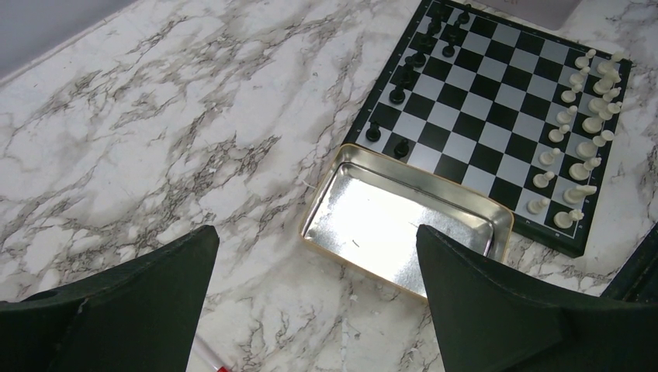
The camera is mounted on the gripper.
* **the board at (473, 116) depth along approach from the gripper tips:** 24.6 centimetres
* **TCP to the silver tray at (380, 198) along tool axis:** 15.9 centimetres
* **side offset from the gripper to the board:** 18.1 centimetres to the right
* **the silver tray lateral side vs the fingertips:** Right
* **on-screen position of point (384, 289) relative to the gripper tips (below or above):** Below
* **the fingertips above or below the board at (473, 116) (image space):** Below
